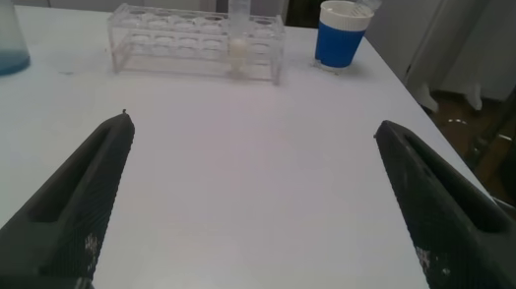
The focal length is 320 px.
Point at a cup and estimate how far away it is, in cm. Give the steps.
Pixel: (343, 27)
Opposite edges: (338, 72), (348, 1)
Size in pixels = sqrt((348 - 338)^2 + (72 - 1)^2) = 72 px
Physical size ≈ 10.8 cm
Depth = focal length * physical size / size in pixels = 320 * 10.8 / 72 = 48.0 cm
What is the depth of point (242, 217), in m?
0.275
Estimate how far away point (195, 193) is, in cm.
29.3
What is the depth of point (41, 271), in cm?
6.1
